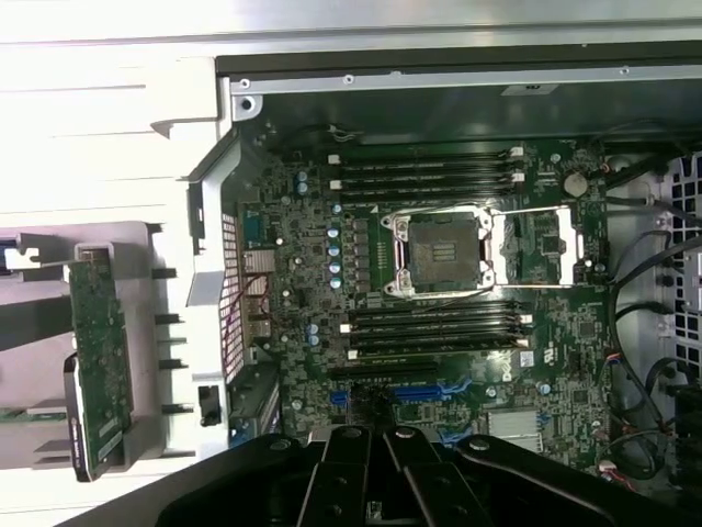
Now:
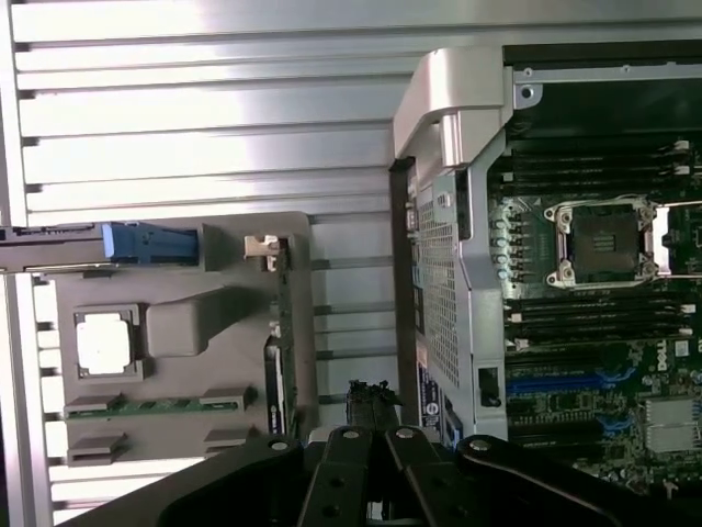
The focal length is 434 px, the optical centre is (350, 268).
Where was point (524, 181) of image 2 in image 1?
[358, 189]
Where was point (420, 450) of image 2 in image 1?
on the gripper
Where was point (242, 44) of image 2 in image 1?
[80, 51]
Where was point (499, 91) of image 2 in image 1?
[213, 103]
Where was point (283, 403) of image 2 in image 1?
[83, 415]
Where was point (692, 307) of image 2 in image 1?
[528, 318]
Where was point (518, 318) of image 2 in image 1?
[347, 329]
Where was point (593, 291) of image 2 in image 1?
[434, 301]
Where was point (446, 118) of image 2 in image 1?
[171, 130]
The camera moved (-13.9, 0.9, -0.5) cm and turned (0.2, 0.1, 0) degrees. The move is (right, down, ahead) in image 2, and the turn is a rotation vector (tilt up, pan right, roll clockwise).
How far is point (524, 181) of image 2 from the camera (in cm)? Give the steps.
Same point in image 1: (358, 189)
Lens distortion: small
Without the rotation = (358, 189) rotated by (-0.2, -0.1, 0) degrees = (357, 191)
Shift in x = 357 - 524 = -167 px
Pixels from centre = 357 - 350 = 7 px
Depth = (focal length · move right - pixels from centre · move ahead) / shift = (434 · (-13.9) - 7 · (-0.5)) / (-167) = (-6032.6 - (-3.5)) / (-167) = -6029.1 / (-167) = 36.1 cm
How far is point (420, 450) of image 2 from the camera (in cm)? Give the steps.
Same point in image 1: it moves with the camera, so can't triangulate
Depth ≈ 10.3 cm
